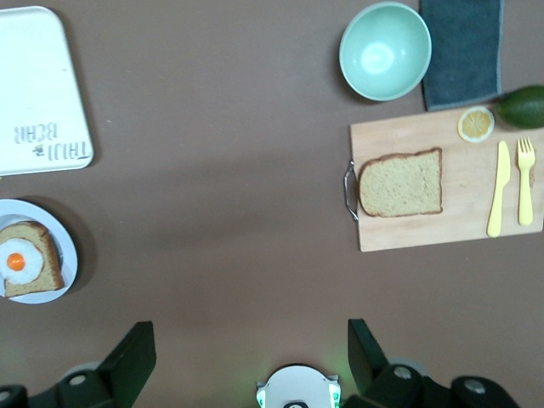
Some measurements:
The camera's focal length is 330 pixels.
How far is the surface at (529, 184) from where the picture was taken? Answer: 56.7 centimetres
Can you tell if the surface at (70, 256) is more than 30 centimetres away from the camera? (Y/N) Answer: Y
In this photo, does the surface at (165, 299) lie less than 200 centimetres from the point the shot was taken from? (Y/N) Answer: Y
the camera and the surface at (93, 154) more than 20 centimetres apart? (Y/N) Answer: Y
